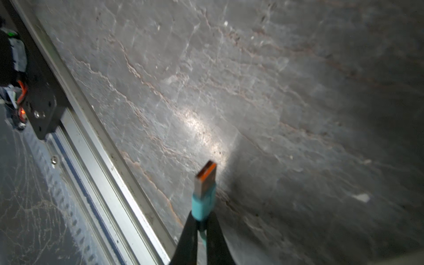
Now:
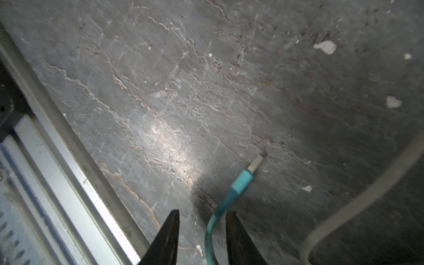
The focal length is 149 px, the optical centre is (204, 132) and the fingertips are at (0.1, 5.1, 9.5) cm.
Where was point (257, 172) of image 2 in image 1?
[286, 171]
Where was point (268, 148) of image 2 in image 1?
[303, 141]
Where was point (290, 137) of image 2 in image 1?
[337, 126]
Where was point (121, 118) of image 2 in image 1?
[136, 107]
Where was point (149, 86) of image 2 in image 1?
[160, 71]
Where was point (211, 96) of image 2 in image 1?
[227, 76]
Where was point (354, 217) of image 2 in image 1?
out of view
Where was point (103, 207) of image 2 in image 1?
[128, 193]
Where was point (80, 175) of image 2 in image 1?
[109, 162]
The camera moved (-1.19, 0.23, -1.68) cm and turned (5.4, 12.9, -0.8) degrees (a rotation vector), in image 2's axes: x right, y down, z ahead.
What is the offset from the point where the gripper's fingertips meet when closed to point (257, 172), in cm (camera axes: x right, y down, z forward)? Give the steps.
Same point in image 1: (286, 171)
Lens distortion: small
Corrected for the turn = (286, 171) rotated by (-5.4, -12.9, 0.8) degrees = (248, 183)
Parallax in y = 183 - 172 = 11 px
Pixels from centre = 183 - 132 = 51 px
Depth = (focal length * move down - pixels from centre * move ahead) / parallax = (149 * 0.23 - 51 * (-1.68)) / 11 = (34.27 - (-85.68)) / 11 = 119.95 / 11 = 10.9 cm
Right of the camera = (x - centre x) * depth / focal length = (257 - 204) * 10.9 / 149 = 3.9 cm
Down from the camera = (y - centre y) * depth / focal length = (172 - 132) * 10.9 / 149 = 2.9 cm
Offset = (right, down, depth) - fingertips = (3.9, 2.9, 10.9) - (0.1, 5.1, 9.5) = (3.8, -2.2, 1.4) cm
Would the fingertips close on that exact spot? no
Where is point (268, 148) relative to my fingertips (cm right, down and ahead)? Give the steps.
Same point in image 1: (303, 141)
Lens distortion: small
Corrected for the turn = (303, 141) rotated by (-5.4, -12.9, 0.8) degrees = (261, 155)
Parallax in x = 261 - 268 = -7 px, too small to triangulate
Estimated depth ~ 10.6 cm
Right of the camera = (x - centre x) * depth / focal length = (268 - 204) * 10.6 / 149 = 4.6 cm
Down from the camera = (y - centre y) * depth / focal length = (148 - 132) * 10.6 / 149 = 1.1 cm
Offset = (right, down, depth) - fingertips = (4.6, 1.1, 10.6) - (0.1, 5.1, 9.5) = (4.5, -4.0, 1.1) cm
Would the fingertips close on that exact spot? no
